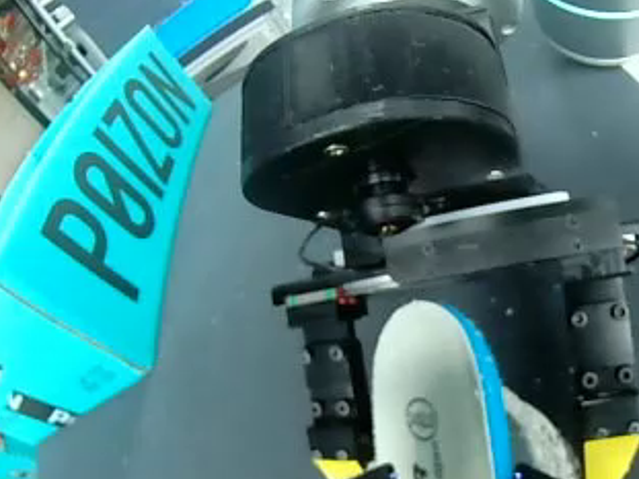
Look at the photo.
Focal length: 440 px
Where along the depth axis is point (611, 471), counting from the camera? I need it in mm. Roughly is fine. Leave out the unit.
97

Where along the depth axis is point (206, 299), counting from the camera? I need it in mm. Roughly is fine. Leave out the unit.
323

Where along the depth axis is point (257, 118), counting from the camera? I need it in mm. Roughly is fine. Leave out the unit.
102

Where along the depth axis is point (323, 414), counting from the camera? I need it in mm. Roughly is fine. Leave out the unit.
155

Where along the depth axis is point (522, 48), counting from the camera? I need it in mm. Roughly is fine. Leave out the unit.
315

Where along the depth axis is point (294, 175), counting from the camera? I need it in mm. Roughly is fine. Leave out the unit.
101

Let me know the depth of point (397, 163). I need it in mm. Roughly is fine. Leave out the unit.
99

